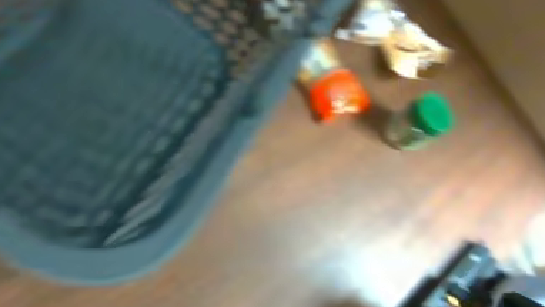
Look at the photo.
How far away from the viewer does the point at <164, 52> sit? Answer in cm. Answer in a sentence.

The distance from the camera to the point at <164, 52> is 60.4 cm.

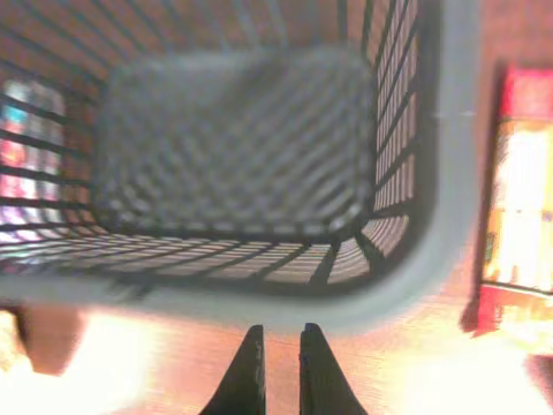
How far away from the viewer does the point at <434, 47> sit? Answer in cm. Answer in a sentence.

The distance from the camera to the point at <434, 47> is 17.3 cm.

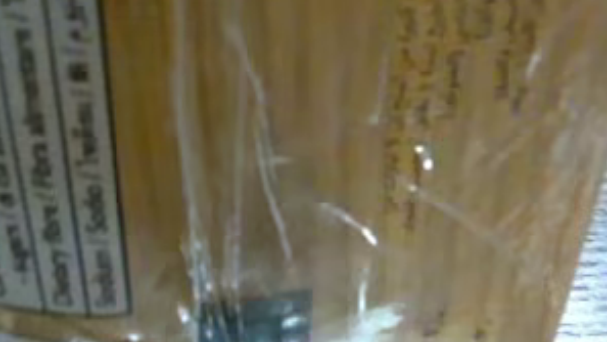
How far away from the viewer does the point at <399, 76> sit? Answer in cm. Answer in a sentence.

The distance from the camera to the point at <399, 76> is 4.8 cm.

